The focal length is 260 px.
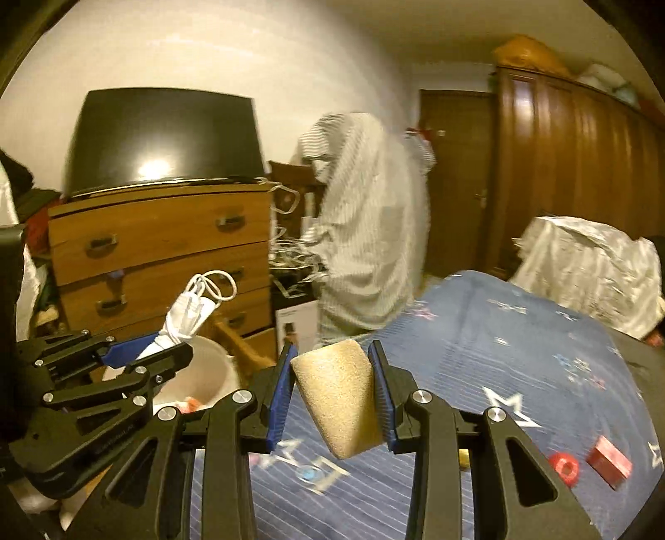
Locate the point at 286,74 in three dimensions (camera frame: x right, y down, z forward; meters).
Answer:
(-0.251, -1.189, 1.074)

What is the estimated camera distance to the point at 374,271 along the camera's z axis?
4.318 ft

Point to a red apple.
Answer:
(563, 467)

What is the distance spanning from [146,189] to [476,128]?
2610 millimetres

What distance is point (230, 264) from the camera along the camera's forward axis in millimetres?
794

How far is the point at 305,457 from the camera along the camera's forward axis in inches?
10.18

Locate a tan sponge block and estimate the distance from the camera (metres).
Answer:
(337, 399), 0.093 metres

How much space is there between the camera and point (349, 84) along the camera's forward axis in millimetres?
1436

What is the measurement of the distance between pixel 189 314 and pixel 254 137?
43.86 inches

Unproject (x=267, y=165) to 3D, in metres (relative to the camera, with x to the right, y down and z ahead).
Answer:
(-0.312, -0.587, 1.149)

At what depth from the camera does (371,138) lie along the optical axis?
4.077 feet

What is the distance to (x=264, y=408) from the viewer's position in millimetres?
74

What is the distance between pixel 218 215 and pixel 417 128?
2.420 meters

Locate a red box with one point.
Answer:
(609,459)

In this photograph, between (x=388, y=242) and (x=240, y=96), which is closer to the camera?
(x=240, y=96)

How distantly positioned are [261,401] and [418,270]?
2028mm

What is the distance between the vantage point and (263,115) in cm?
108.4

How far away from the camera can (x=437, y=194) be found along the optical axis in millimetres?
2272

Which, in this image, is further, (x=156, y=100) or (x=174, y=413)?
(x=156, y=100)
